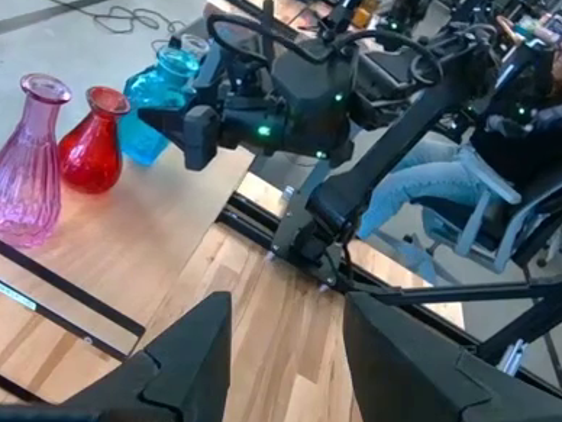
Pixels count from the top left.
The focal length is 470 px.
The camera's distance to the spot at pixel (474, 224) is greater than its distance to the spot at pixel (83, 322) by 63.9 inches.
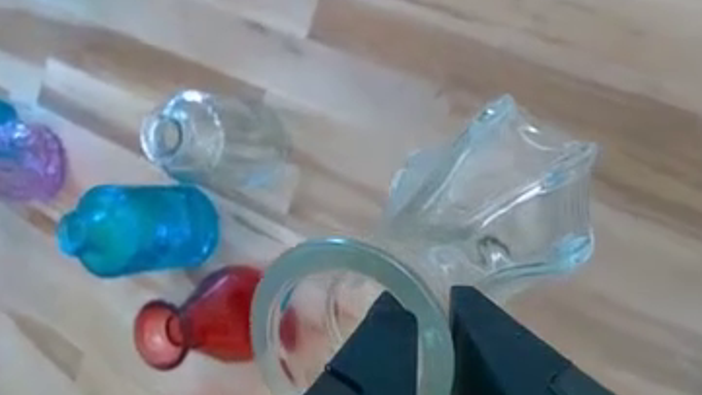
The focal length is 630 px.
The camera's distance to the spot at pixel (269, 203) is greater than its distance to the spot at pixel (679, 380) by 4.7 inches.
